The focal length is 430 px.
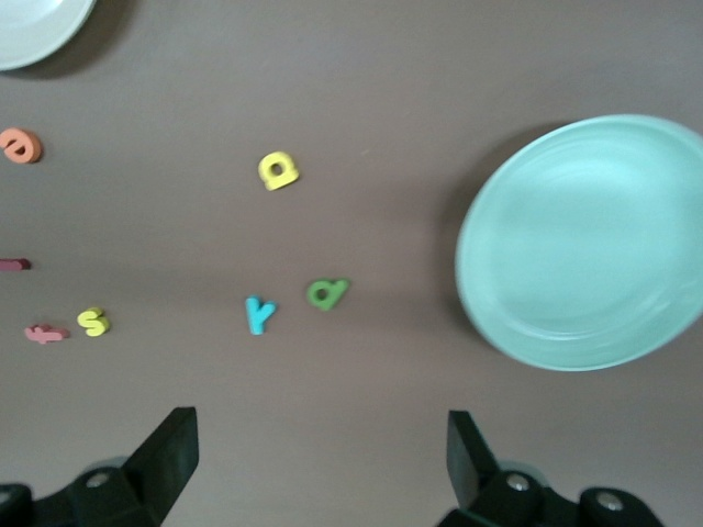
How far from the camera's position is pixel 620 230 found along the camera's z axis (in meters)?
0.33

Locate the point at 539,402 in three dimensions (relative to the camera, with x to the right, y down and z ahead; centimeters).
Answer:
(17.1, 12.7, 39.0)

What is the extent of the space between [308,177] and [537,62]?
183 mm

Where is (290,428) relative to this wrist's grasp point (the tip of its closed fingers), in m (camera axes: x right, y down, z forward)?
(-0.051, 0.100, 0.250)

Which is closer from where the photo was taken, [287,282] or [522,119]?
[522,119]

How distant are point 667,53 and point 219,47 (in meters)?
0.31

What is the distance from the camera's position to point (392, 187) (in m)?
0.33

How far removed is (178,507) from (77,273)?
10.86 inches

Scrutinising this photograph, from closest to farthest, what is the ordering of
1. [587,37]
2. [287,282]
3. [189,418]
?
[189,418] → [587,37] → [287,282]

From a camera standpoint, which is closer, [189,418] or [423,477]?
[189,418]

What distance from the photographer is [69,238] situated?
0.36 metres

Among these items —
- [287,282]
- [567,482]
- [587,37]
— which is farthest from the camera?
[567,482]

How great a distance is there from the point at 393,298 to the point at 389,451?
166 mm

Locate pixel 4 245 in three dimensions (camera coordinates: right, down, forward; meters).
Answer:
(-0.300, -0.017, 0.361)

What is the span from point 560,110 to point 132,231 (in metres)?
0.35

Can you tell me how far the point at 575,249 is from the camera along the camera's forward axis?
0.33m

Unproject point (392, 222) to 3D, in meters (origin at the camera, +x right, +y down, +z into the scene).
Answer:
(0.030, -0.034, 0.338)

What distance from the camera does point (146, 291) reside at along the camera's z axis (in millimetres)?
370

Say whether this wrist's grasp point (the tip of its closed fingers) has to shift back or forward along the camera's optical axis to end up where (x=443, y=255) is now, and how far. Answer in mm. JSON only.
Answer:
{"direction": "forward", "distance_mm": 182}

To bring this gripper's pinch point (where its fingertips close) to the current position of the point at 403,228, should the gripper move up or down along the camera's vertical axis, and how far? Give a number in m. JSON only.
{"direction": "up", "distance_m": 0.089}

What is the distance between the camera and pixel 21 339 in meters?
0.39

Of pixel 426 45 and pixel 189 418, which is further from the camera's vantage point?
pixel 426 45

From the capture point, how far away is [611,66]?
29.3 cm

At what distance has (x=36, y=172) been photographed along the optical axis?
0.34 m

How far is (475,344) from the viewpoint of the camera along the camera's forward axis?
37.2cm

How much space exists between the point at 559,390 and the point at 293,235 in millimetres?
276

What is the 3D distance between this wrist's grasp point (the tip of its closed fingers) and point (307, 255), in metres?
0.20
